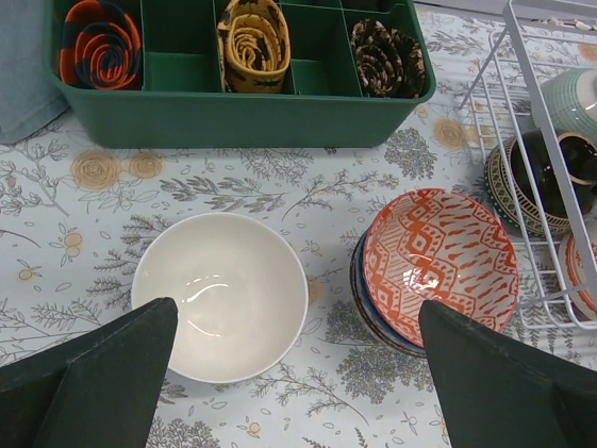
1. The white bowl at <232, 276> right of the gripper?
no
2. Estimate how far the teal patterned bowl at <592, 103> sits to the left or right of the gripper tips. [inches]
right 11.4 inches
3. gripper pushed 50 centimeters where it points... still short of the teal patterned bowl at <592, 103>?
no
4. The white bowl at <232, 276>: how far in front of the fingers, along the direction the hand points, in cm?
12.1 centimeters
